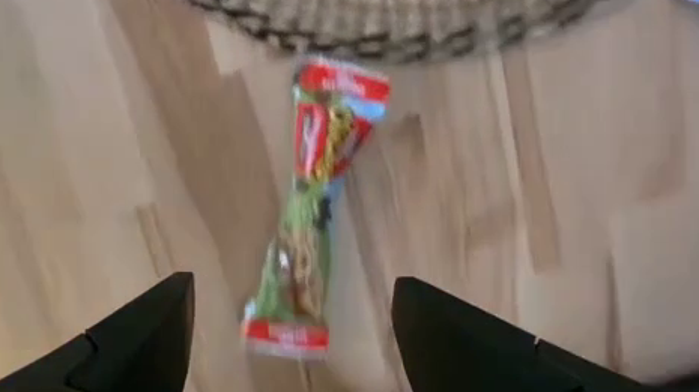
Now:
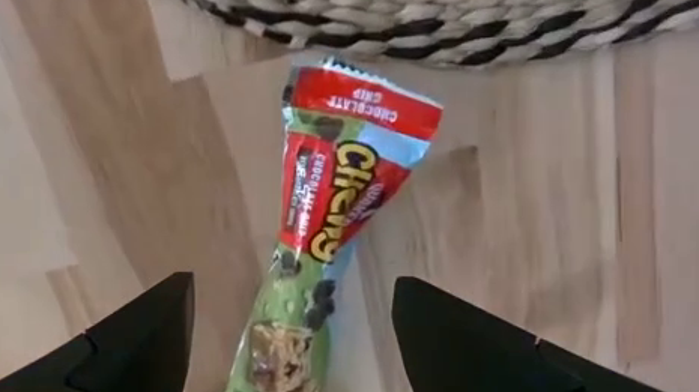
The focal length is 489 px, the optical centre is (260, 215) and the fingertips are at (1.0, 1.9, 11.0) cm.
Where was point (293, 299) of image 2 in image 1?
[305, 209]
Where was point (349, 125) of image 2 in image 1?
[335, 97]
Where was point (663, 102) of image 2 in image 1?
[537, 85]
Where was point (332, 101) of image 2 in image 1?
[324, 81]
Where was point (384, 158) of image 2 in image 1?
[357, 115]
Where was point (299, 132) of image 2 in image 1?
[304, 101]
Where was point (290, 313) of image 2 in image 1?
[303, 220]
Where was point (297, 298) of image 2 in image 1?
[307, 208]
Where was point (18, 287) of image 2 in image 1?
[115, 218]
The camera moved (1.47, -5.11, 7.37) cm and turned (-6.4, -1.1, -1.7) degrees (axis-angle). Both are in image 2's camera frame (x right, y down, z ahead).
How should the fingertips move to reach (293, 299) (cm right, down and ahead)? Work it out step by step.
Match in image 1: (305, 209)
Lens distortion: small
Corrected for the turn = (305, 209) rotated by (6.4, 1.1, 1.7) degrees = (316, 156)
Parallax in y = 156 - 299 = -143 px
Pixels from centre = 156 - 215 = -59 px
Depth = (focal length * move down - pixels from centre * move ahead) / parallax = (489 * (-5.11) - (-59) * 7.37) / (-143) = (-2498.79 - (-434.83)) / (-143) = -2063.96 / (-143) = 14.4 cm
Right of the camera = (x - centre x) * depth / focal length = (293 - 260) * 14.4 / 489 = 1.0 cm
Down from the camera = (y - centre y) * depth / focal length = (299 - 215) * 14.4 / 489 = 2.5 cm
Offset = (right, down, depth) - fingertips = (1.0, 2.5, 14.4) - (1.0, 1.9, 11.0) = (0.0, 0.6, 3.4) cm
Between the fingers? no
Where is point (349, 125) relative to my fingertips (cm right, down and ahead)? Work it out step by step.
Match in image 1: (335, 97)
Lens distortion: small
Corrected for the turn = (335, 97) rotated by (6.4, 1.1, 1.7) degrees = (352, 39)
Parallax in y = 39 - 125 = -86 px
Pixels from centre = 39 - 215 = -176 px
Depth = (focal length * move down - pixels from centre * move ahead) / parallax = (489 * (-5.11) - (-176) * 7.37) / (-86) = (-2498.79 - (-1297.12)) / (-86) = -1201.67 / (-86) = 14.0 cm
Right of the camera = (x - centre x) * depth / focal length = (349 - 260) * 14.0 / 489 = 2.5 cm
Down from the camera = (y - centre y) * depth / focal length = (125 - 215) * 14.0 / 489 = -2.6 cm
Offset = (right, down, depth) - fingertips = (2.5, -2.6, 14.0) - (1.0, 1.9, 11.0) = (1.5, -4.5, 3.0) cm
Between the fingers? no
